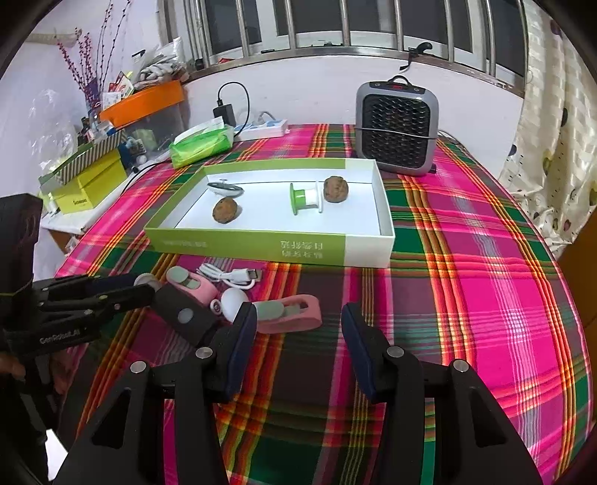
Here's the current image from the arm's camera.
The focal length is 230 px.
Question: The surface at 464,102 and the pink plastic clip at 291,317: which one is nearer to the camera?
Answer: Looks like the pink plastic clip at 291,317.

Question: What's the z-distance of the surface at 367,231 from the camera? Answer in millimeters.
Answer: It's 214mm away.

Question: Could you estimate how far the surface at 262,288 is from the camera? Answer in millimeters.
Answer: Depth: 182mm.

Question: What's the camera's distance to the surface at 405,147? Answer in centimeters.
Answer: 26.2cm or so.

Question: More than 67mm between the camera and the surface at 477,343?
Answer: Yes

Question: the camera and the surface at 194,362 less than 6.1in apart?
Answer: Yes

